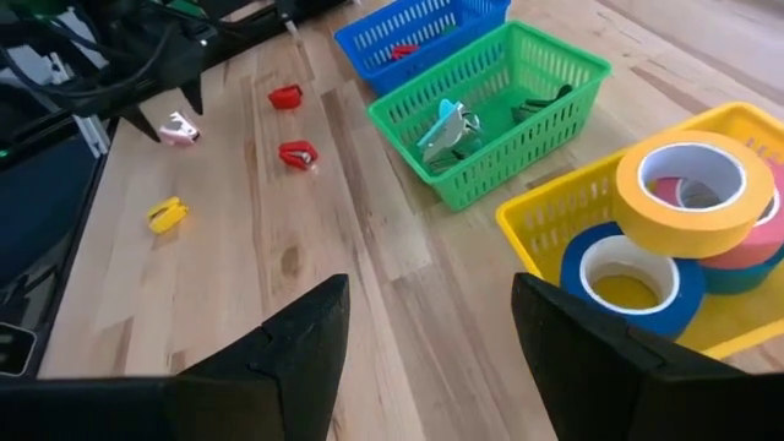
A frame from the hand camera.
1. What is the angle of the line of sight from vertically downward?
About 41°.
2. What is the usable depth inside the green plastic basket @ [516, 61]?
About 2.1 inches.
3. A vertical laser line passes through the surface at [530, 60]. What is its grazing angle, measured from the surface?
About 9°.
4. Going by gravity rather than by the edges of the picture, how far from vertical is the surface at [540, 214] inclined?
About 8°.
